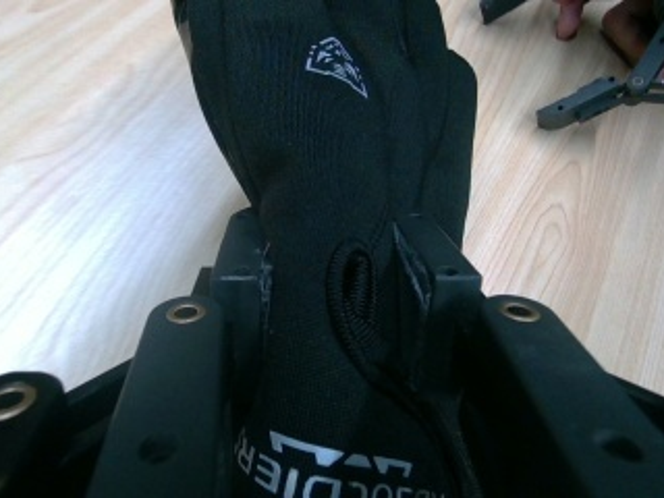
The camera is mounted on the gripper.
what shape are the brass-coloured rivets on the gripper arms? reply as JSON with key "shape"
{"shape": "round"}
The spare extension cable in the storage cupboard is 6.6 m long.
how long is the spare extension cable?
The spare extension cable is 6.6 m long.
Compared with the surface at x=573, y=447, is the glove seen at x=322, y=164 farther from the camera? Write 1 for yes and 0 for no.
1
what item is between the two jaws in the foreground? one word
Glove
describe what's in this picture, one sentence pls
A black glove with pale printed markings is between the dark jaws of a gripper over a light wood-grain surface, with part of another gripper and some fingers at the top right.
